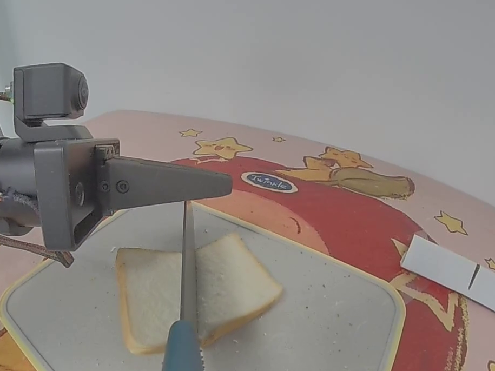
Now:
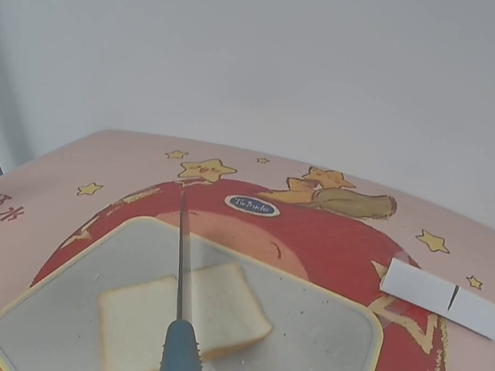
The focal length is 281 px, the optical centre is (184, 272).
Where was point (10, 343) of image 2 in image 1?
[24, 316]
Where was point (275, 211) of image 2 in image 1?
[293, 188]
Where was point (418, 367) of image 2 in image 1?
[440, 344]
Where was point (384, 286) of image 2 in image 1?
[405, 263]
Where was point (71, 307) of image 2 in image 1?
[87, 279]
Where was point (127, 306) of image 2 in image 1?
[146, 276]
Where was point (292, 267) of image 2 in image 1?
[313, 242]
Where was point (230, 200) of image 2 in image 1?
[246, 176]
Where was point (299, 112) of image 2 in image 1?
[316, 91]
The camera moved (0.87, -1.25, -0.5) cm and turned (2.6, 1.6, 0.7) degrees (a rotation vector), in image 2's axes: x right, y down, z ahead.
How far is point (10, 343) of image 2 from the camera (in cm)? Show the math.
Match in image 1: (24, 316)
Lens distortion: too large to triangulate
Depth by eye ≈ 19.1 cm
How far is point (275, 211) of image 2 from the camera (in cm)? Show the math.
Match in image 1: (293, 188)
Lens distortion: too large to triangulate
Depth by eye ≈ 30.4 cm
